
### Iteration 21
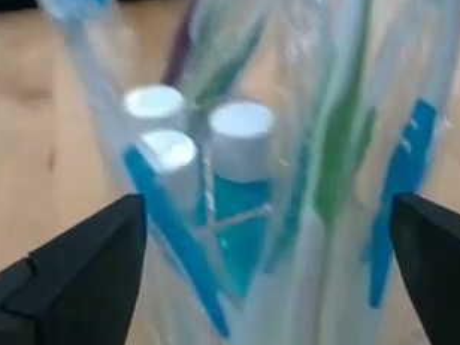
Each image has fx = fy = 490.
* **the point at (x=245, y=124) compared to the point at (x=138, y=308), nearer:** the point at (x=245, y=124)
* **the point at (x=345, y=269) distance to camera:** 14 cm
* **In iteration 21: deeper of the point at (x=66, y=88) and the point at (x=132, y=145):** the point at (x=66, y=88)

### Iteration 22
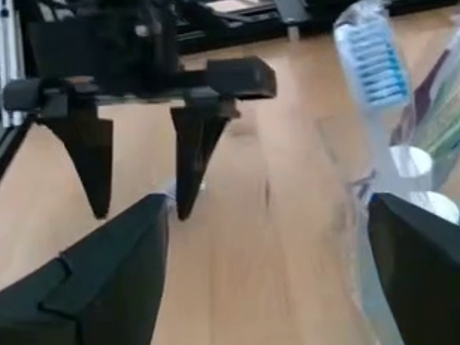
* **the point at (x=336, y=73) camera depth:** 47 cm
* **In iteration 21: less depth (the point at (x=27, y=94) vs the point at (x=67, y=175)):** the point at (x=67, y=175)

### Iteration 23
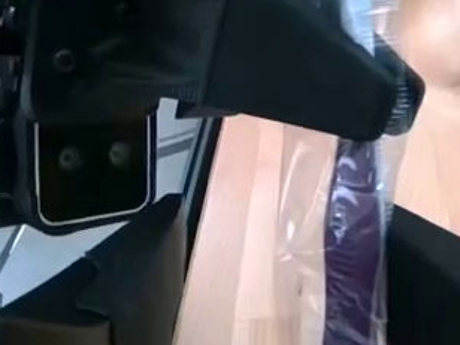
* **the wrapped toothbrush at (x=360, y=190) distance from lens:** 9 cm
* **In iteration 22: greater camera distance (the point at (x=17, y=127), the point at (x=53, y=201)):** the point at (x=17, y=127)
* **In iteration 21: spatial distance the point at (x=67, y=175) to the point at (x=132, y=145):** 18 cm
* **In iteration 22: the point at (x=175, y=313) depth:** 28 cm
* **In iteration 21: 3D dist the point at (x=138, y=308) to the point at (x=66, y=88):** 22 cm
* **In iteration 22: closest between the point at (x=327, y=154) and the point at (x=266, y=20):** the point at (x=327, y=154)
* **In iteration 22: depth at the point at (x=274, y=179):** 36 cm
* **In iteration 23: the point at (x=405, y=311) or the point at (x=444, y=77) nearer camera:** the point at (x=405, y=311)
